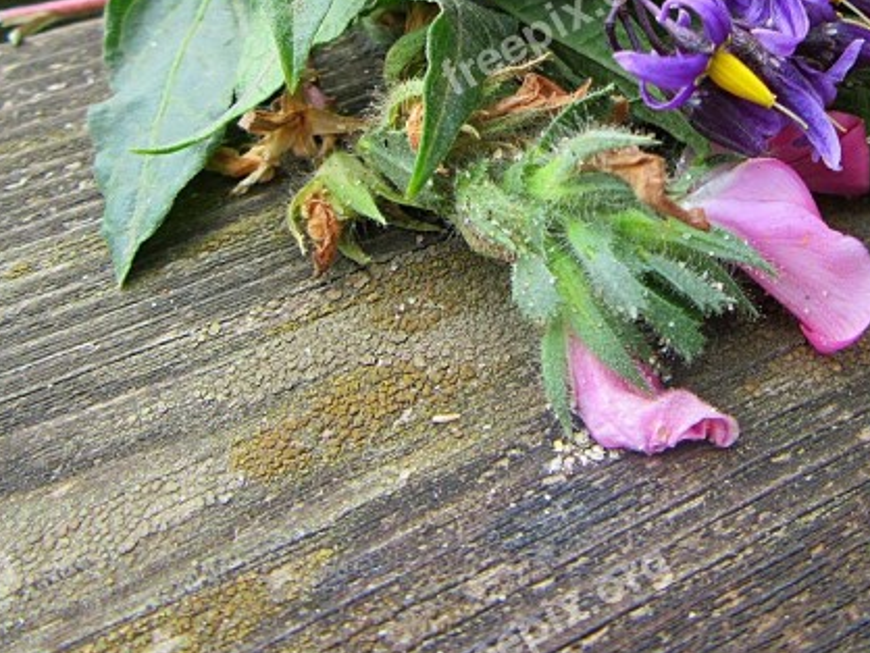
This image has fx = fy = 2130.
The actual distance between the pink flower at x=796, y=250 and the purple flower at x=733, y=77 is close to 14 mm.
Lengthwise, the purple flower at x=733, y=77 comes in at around 17 mm.
